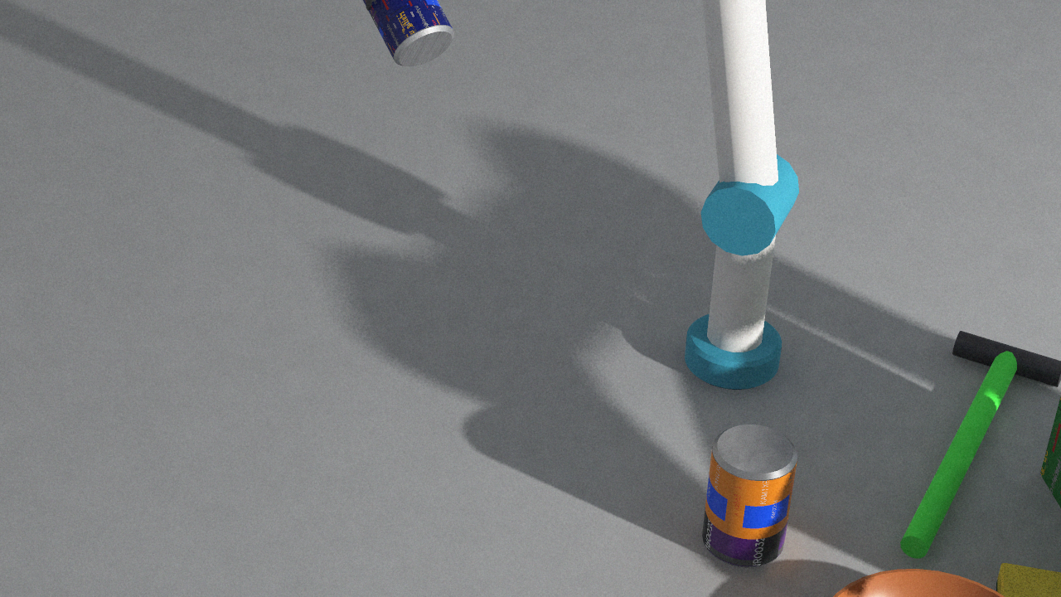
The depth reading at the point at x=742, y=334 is one hundred sixty-five centimetres.
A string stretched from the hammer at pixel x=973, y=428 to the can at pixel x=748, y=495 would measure thirty-one centimetres.
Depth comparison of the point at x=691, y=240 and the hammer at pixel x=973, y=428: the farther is the point at x=691, y=240.
